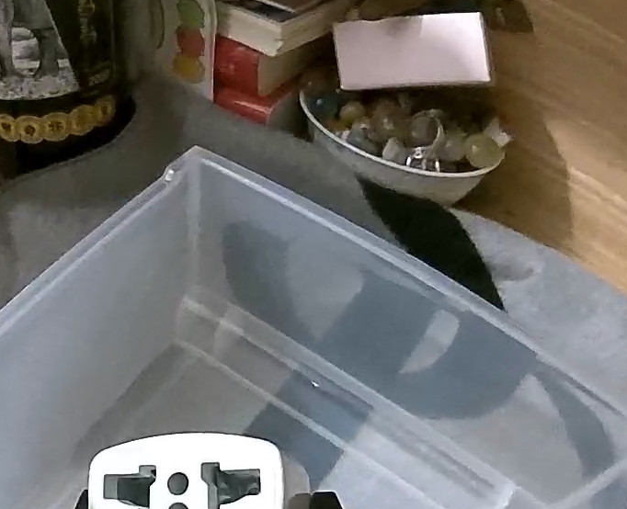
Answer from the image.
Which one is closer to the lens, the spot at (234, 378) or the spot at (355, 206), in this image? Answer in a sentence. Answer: The spot at (234, 378) is nearer the lens.
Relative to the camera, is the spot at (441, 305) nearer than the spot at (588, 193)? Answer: Yes
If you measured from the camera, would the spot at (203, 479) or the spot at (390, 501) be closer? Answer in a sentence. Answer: The spot at (203, 479) is nearer.
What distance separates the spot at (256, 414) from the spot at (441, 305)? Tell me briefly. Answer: Just about 8.3 centimeters.
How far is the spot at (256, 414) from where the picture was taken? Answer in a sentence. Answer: The depth is 19.5 centimeters.
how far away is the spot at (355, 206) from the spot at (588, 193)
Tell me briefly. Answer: About 16.1 centimeters.
